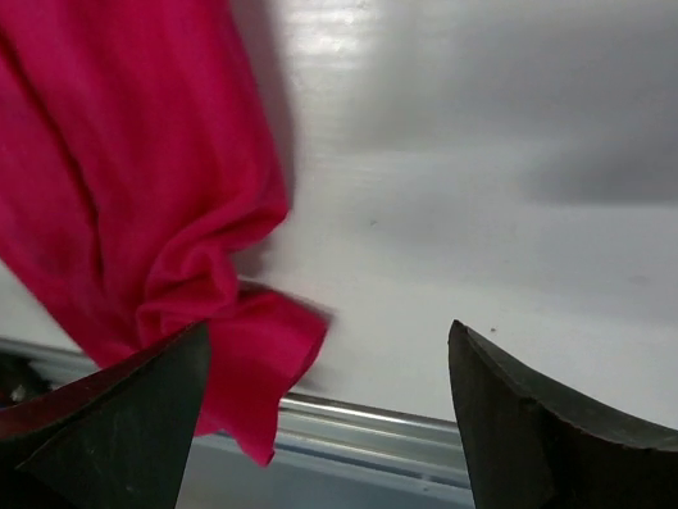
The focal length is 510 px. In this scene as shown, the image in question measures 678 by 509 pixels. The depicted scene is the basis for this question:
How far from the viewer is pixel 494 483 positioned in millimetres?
99

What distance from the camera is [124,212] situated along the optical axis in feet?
0.73

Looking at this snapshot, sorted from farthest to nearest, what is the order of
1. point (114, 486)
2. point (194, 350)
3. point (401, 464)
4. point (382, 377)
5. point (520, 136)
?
1. point (401, 464)
2. point (382, 377)
3. point (520, 136)
4. point (194, 350)
5. point (114, 486)

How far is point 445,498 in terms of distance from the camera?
340 millimetres

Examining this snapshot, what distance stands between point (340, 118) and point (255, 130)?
0.03 m

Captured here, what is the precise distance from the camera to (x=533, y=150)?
162mm

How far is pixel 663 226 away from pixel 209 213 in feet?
0.54

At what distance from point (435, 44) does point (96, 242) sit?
18.3 cm

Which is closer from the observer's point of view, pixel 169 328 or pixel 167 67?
pixel 167 67

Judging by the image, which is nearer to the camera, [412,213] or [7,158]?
[412,213]

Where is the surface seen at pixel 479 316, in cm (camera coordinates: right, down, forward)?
(6.2, 2.7, 21.9)

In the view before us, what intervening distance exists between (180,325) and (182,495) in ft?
1.18

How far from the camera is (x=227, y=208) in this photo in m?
0.20

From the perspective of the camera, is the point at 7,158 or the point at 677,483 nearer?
the point at 677,483

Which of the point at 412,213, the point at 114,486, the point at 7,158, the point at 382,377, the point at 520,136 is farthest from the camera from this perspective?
the point at 382,377

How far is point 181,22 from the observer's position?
0.16 m

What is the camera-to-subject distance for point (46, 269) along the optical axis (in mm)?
279

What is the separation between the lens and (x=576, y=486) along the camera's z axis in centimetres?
6.4

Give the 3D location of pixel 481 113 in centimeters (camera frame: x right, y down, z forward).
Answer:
(4.5, -4.4, 15.9)

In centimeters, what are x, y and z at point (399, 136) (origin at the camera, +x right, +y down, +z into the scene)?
(2.0, -4.0, 17.3)

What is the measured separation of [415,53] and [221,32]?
0.06m

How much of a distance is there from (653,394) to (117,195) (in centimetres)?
25.1

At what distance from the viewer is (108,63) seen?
6.98 inches
